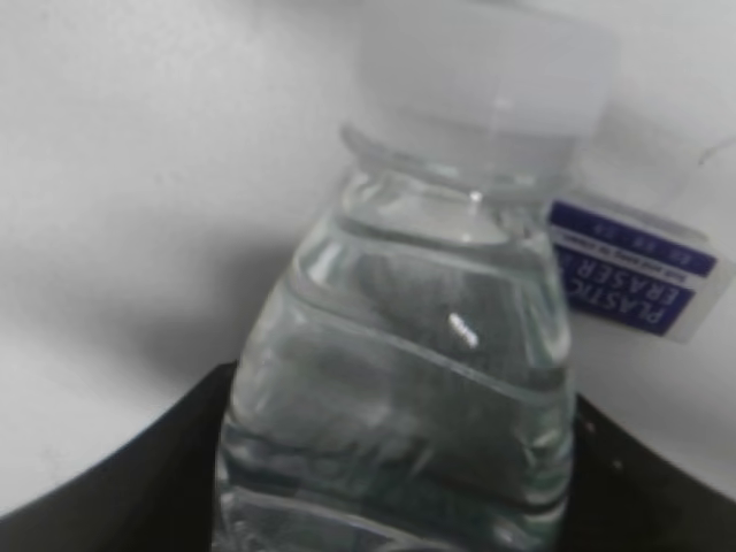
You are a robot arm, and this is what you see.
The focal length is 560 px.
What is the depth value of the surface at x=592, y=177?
11.1 cm.
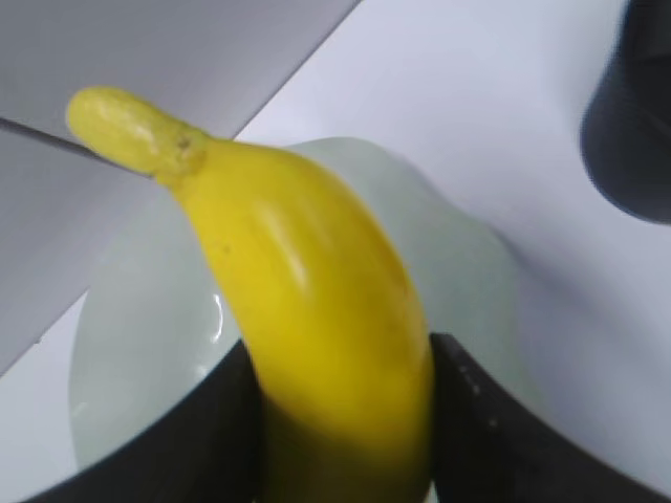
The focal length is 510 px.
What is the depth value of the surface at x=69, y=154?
23.4 cm.
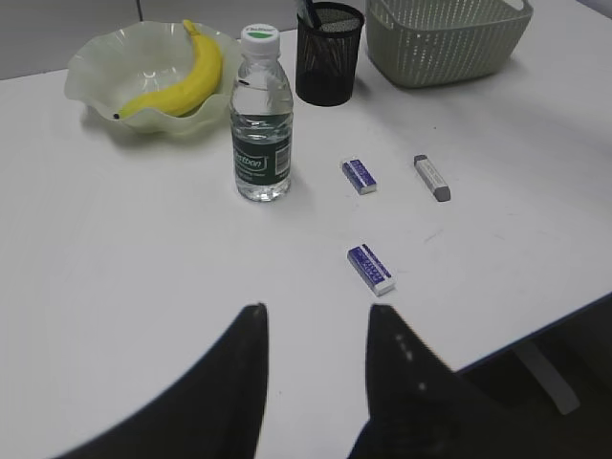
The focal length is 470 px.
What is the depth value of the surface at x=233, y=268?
42.8 cm.
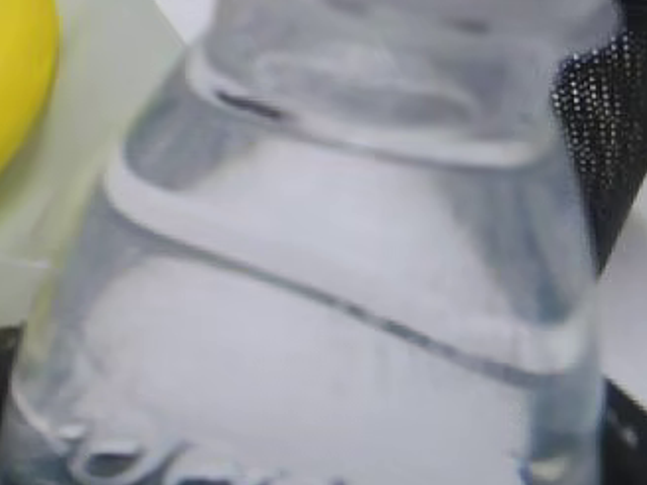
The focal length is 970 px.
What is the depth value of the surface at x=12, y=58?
25.8 cm.
